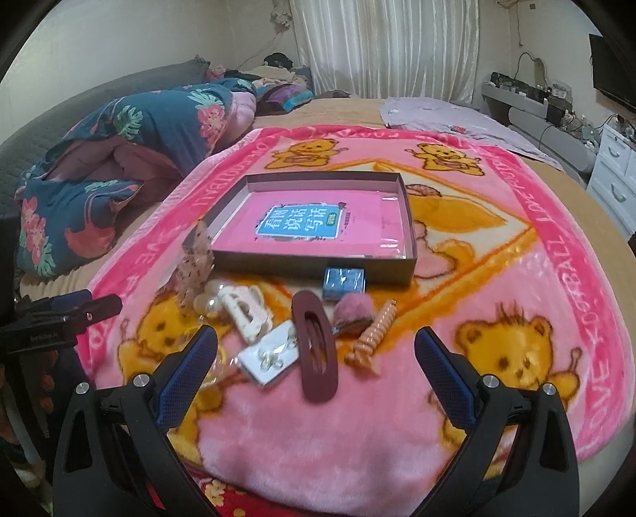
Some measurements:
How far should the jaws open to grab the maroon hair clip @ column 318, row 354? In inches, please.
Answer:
1.3 inches
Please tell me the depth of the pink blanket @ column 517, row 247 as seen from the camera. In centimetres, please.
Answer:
28.6 centimetres
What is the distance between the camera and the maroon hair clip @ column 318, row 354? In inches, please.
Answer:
7.9 inches
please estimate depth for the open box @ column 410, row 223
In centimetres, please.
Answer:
29.9 centimetres
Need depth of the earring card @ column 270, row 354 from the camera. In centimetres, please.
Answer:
20.3 centimetres
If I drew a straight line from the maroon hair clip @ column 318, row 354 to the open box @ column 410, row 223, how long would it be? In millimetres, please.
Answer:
202 millimetres
